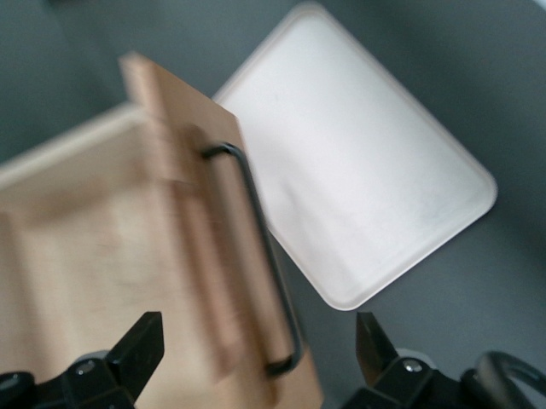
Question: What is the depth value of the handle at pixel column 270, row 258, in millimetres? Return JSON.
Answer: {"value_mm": 249}

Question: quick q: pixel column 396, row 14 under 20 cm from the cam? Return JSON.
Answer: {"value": false}

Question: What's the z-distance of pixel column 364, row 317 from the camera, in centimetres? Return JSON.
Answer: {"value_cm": 12.8}

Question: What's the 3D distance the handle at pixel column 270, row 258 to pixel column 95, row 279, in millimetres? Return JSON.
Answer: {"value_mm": 215}

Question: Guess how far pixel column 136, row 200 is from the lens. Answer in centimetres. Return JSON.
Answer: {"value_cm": 33.0}

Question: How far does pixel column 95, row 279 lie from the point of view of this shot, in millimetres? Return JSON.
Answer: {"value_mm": 346}

